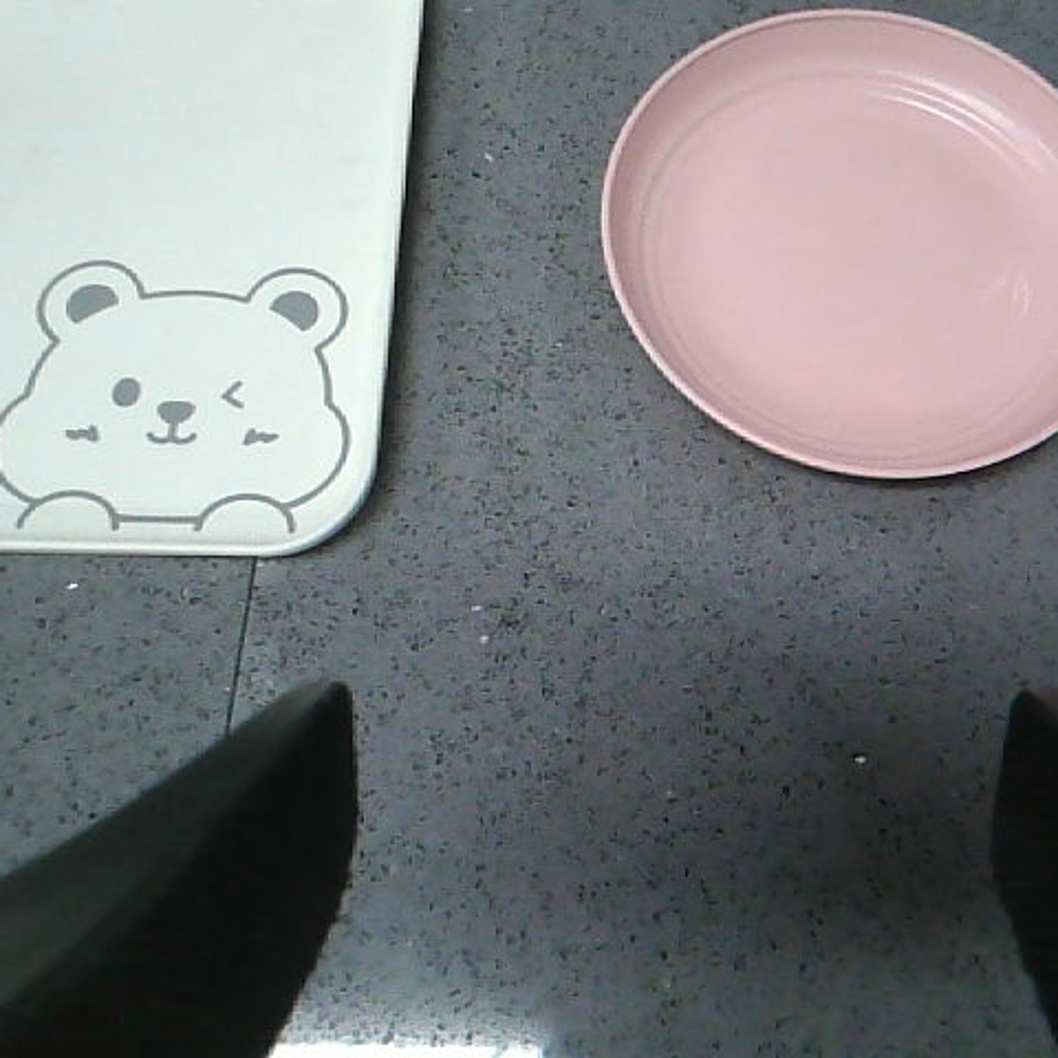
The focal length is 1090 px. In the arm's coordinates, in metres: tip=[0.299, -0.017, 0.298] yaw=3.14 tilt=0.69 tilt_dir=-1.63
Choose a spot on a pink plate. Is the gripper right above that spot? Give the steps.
Pink plate: at (876, 243)
Where the gripper would land: (629, 828)
Error right in the image ≈ 0.090 m
Error up in the image ≈ 0.219 m
Image right, in the arm's axes = (cos(yaw), sin(yaw)) = (cos(3.14), sin(3.14)) = (-1.000, 0.002)
Image up, in the arm's axes = (-sin(yaw), cos(yaw)) = (-0.002, -1.000)
Move = error right × image right + error up × image up = 0.090 × (-1.000, 0.002) + 0.219 × (-0.002, -1.000) = (-0.090, -0.219) m
New position = tip + move = (0.299, -0.017) + (-0.090, -0.219) = (0.209, -0.236) m
Distance to move = √((-0.090)² + (-0.219)²) = 0.237 m
Lined up (within 0.02 m)? 0.237 ≥ 0.02, so no
